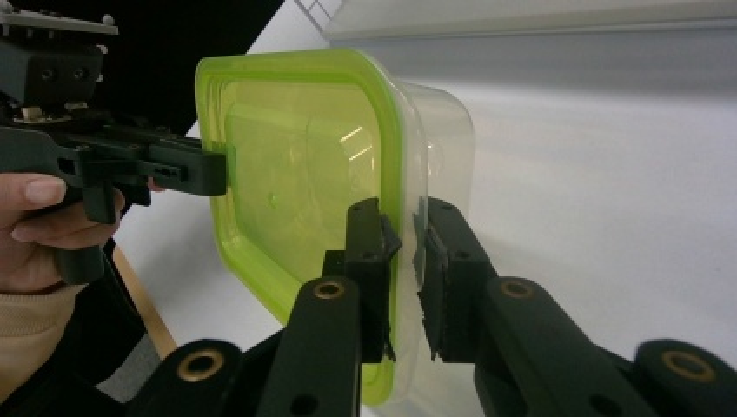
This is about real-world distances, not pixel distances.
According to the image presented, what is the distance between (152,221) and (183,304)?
0.143 meters

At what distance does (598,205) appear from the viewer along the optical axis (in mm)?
164

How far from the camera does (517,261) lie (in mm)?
174

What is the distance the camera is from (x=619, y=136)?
172 millimetres

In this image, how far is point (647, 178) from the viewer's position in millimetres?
158

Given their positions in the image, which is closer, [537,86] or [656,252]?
[656,252]

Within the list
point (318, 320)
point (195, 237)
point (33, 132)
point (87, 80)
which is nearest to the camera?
point (318, 320)

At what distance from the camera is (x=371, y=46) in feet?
1.058

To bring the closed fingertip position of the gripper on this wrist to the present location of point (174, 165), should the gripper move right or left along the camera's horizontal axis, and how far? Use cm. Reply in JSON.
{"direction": "left", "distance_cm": 11.7}

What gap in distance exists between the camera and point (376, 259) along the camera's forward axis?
7.6 centimetres

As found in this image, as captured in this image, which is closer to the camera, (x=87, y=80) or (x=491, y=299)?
(x=491, y=299)

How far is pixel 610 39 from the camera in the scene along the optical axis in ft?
0.640

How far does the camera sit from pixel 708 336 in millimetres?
127

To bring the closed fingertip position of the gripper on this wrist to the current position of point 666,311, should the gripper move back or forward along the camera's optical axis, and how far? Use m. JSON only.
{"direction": "forward", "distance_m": 0.023}

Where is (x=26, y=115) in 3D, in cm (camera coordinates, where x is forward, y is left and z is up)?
(21.2, 19.2, 5.3)

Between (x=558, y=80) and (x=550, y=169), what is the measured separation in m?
0.055

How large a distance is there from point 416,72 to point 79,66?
0.220m

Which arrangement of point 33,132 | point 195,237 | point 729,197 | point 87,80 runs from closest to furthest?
point 729,197 → point 33,132 → point 87,80 → point 195,237

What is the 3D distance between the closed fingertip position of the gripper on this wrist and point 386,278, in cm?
3.6

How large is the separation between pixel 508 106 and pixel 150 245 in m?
0.363

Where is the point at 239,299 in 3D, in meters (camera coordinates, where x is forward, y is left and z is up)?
(0.276, 0.094, -0.066)

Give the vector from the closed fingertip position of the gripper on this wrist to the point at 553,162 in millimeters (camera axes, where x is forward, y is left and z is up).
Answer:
(72, -83, 31)

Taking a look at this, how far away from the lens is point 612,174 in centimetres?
16.6

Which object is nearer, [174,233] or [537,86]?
[537,86]

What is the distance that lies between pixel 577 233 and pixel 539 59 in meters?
0.110

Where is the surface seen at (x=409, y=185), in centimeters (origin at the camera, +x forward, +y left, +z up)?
(9.4, -1.1, 0.6)

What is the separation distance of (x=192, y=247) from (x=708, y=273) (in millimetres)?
351
